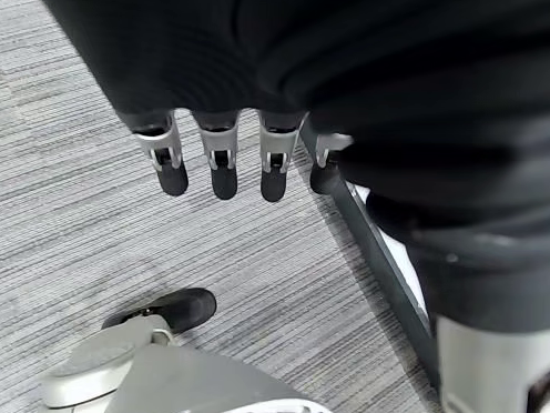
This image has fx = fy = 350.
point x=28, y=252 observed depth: 55 cm
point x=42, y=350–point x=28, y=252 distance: 16 cm
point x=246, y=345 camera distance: 59 cm
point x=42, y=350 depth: 51 cm
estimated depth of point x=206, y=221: 63 cm
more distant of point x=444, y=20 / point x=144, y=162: Point x=144, y=162
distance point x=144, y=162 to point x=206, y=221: 15 cm
